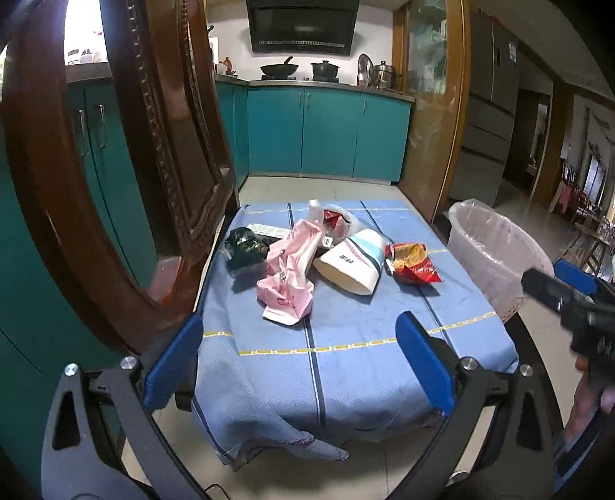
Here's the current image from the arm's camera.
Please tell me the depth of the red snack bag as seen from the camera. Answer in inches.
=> 12.4 inches.
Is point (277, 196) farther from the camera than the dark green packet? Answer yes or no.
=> Yes.
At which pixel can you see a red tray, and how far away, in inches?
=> I can't answer that: there isn't a red tray in the photo.
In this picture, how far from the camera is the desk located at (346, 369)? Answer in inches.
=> 8.4 inches.
